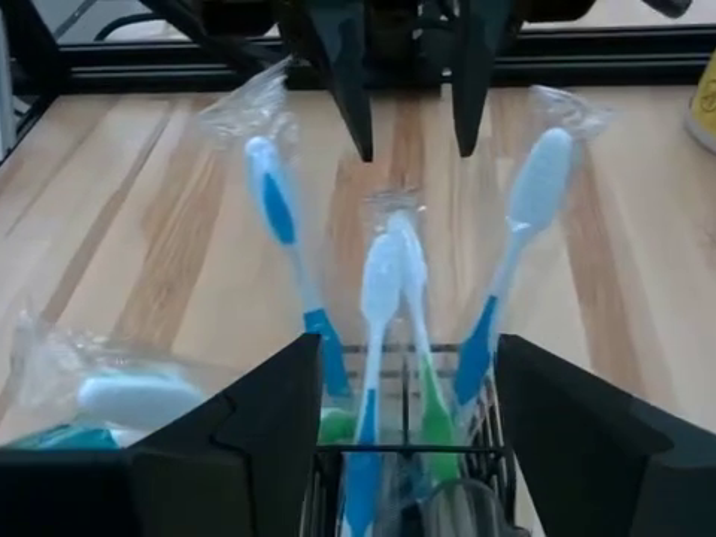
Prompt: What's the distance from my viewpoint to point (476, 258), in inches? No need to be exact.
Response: 13 in

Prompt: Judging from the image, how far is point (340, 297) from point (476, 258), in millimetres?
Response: 100 mm

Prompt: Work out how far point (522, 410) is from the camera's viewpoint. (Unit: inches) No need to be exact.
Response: 4 in

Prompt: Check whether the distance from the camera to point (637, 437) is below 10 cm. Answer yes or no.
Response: Yes

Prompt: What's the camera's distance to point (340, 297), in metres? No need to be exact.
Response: 0.33 m

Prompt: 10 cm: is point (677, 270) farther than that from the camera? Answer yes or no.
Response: Yes

